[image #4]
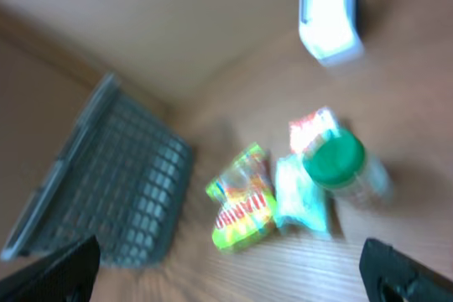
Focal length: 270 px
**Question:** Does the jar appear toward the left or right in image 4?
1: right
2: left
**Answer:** 1

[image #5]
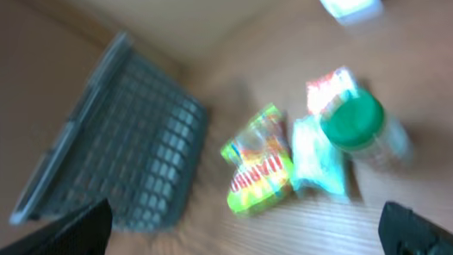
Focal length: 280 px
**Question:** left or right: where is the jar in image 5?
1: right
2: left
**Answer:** 1

